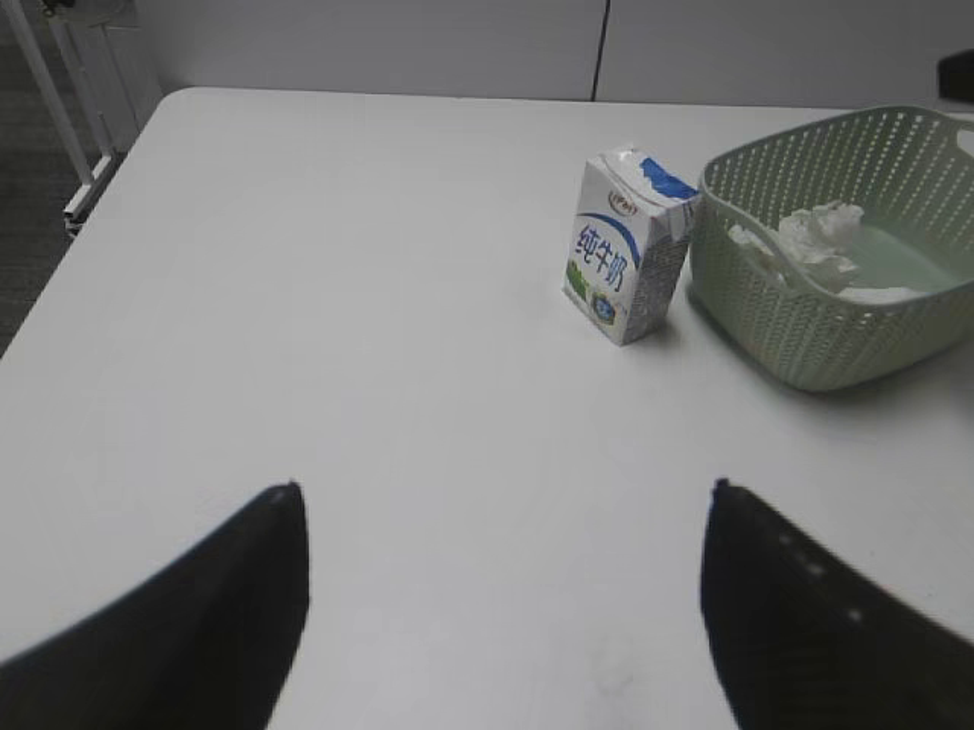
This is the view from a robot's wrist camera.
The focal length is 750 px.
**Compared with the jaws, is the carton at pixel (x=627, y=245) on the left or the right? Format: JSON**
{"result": "right"}

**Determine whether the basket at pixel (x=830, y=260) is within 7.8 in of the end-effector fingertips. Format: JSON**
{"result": false}

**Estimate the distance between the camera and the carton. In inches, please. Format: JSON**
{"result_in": 16.5}

